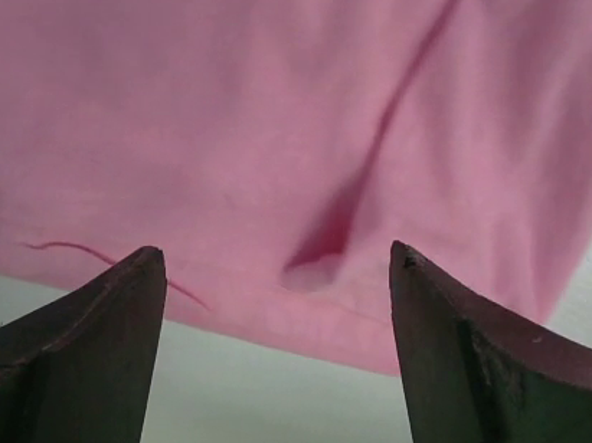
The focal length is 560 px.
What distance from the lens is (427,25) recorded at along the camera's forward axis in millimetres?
190

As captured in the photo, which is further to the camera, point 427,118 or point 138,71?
point 427,118

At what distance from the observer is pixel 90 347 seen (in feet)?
0.297

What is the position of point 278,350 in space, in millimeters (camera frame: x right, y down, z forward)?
(-8, 55, 246)

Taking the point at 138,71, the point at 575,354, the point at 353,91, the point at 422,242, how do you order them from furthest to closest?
the point at 422,242
the point at 353,91
the point at 138,71
the point at 575,354

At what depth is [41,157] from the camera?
180 millimetres

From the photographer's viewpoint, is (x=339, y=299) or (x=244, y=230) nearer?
(x=244, y=230)

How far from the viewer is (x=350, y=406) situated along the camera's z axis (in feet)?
0.899

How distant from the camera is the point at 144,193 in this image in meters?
0.195

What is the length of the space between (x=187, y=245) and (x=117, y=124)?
5.3 centimetres

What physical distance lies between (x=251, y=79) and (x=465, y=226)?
11.2 cm

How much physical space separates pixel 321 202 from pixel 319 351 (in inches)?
2.94

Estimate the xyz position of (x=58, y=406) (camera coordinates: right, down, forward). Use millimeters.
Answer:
(-33, 26, 78)

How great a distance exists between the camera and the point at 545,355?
3.11 inches

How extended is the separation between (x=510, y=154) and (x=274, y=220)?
9.8 centimetres

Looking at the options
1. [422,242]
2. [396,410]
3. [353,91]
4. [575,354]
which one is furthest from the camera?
[396,410]

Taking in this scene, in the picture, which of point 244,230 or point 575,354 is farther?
point 244,230

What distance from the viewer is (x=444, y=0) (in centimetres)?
18.7

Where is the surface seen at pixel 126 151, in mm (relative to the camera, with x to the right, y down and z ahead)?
(-57, -24, 186)

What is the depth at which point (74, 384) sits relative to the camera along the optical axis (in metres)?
0.084

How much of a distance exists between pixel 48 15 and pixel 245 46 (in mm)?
60

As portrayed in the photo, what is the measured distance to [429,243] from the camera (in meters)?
0.238
